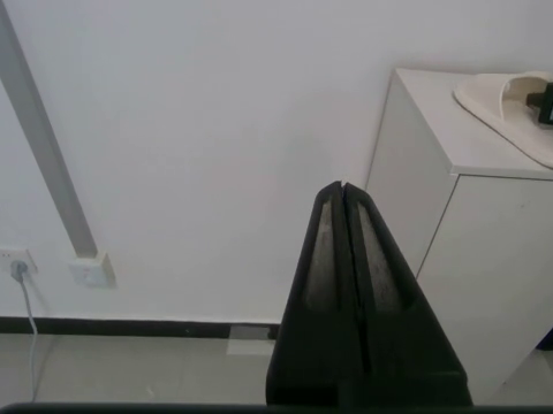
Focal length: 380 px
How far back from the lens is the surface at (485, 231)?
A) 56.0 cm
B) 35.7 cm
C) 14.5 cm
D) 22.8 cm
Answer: B
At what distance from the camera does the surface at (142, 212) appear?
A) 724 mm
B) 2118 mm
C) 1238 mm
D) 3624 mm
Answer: A
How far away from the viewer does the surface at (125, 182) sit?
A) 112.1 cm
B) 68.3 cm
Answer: B
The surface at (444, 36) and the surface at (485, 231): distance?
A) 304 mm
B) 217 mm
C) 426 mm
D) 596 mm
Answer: A
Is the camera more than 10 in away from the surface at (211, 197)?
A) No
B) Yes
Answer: B
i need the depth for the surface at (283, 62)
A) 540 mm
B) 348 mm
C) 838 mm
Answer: A
